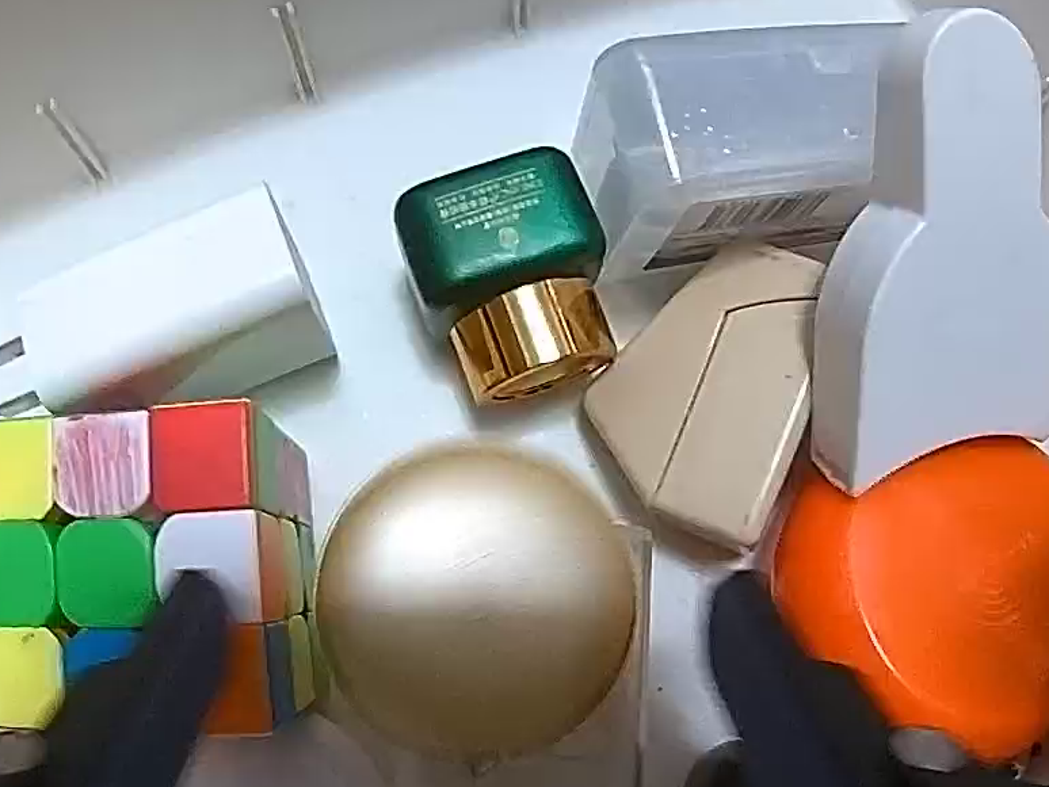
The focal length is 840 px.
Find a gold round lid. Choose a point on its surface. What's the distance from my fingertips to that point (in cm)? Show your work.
Where the fingertips would meet: at (459, 586), depth ≈ 13.1 cm
Gold round lid: at (475, 610), depth ≈ 10.7 cm
Ahead = object depth − fingertip depth = 10.7 − 13.1 = -2.4 cm
Right of the fingertips ≈ 0.2 cm
Down from the fingertips ≈ -0.3 cm
Total distance = √(ahead² + right² + down²) = √((-2.4)² + 0.2² + (-0.3)²) = 2.4 cm
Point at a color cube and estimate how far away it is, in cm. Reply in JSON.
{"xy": [91, 512], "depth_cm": 12.4}
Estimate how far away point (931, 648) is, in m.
0.124
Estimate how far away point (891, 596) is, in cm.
12.8
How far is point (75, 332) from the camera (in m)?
0.140
